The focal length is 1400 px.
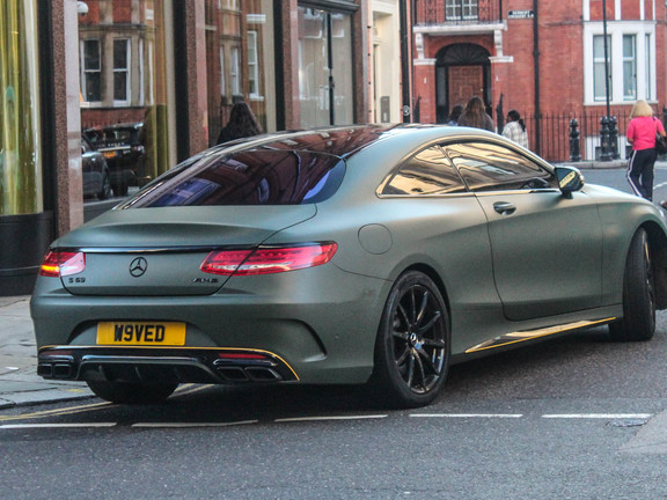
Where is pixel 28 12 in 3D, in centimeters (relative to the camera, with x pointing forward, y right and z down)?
(1318, -286, -223)

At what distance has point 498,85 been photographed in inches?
1864

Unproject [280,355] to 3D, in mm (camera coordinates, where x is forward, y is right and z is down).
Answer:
(6379, -239, 481)

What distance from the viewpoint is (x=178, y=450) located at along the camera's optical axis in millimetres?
6128

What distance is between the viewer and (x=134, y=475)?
5.65 m

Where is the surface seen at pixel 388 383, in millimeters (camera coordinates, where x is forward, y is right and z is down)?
(6754, 264, 643)

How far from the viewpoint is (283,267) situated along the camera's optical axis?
251 inches

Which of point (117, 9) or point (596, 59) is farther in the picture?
point (596, 59)

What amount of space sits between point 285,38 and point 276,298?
14.5m

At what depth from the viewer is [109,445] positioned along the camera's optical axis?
636cm

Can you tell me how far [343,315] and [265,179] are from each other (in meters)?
0.90

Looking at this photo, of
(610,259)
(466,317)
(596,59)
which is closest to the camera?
(466,317)

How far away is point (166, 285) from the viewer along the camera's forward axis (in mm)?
6464

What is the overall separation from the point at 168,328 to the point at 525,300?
2.32m

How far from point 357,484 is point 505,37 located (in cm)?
4313

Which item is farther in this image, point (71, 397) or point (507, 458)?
point (71, 397)

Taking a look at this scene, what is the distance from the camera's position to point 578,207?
334 inches

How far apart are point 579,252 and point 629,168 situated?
42.9 ft

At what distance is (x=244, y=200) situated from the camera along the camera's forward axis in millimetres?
6847

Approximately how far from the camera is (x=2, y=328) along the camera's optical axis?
35.3 ft

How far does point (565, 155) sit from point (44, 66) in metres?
35.1

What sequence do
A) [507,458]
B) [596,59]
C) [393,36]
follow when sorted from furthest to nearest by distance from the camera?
1. [596,59]
2. [393,36]
3. [507,458]

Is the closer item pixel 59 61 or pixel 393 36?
pixel 59 61
